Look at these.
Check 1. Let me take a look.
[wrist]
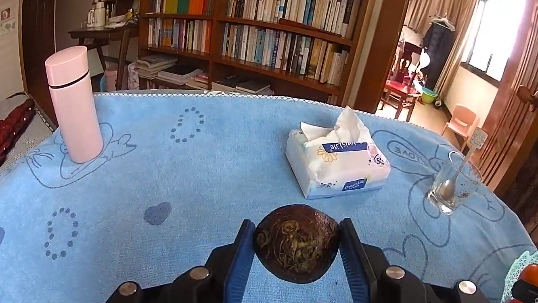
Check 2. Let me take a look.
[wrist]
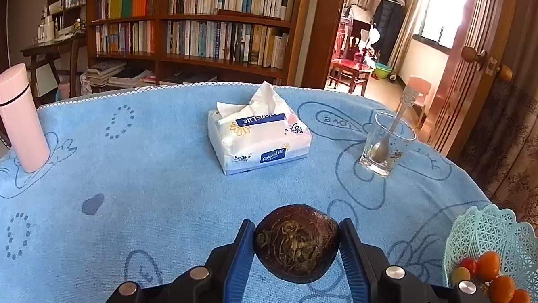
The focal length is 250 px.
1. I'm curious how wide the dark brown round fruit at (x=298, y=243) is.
~39 millimeters
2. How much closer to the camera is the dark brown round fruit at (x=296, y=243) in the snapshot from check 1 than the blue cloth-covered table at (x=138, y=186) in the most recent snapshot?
153 millimeters
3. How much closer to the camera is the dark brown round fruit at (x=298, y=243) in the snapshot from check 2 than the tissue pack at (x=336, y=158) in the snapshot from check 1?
200 millimeters
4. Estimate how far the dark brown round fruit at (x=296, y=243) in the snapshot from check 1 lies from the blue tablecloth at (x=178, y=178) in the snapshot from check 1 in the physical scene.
~233 millimeters
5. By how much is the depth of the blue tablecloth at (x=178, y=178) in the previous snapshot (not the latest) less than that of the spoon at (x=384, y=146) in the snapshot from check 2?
56 millimeters
